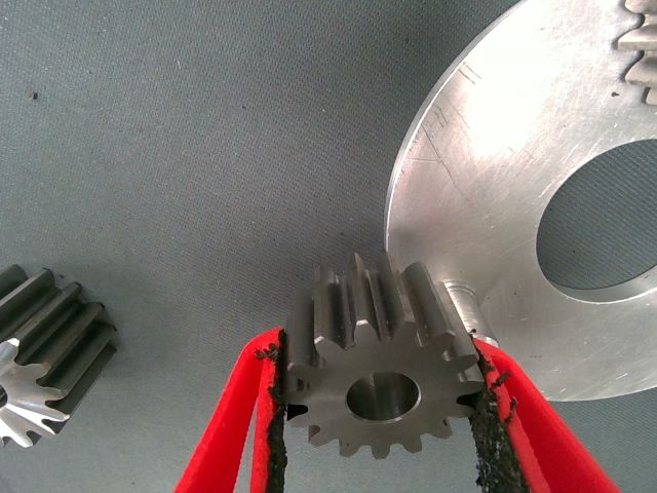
How far is the spot at pixel (x=6, y=308) from where the picture was taken (centimetres)? A rough figure will do. Spell it out. Answer: Eleven centimetres
Tell me the distance between the camera and the spot at pixel (x=205, y=162). I need it in centimetres. A rough figure will do. Spell it out. Answer: Eleven centimetres
Give the depth of the spot at pixel (x=438, y=391) relative to the camera. I need it in centimetres. A rough figure will do. Spell it out. Answer: Eight centimetres
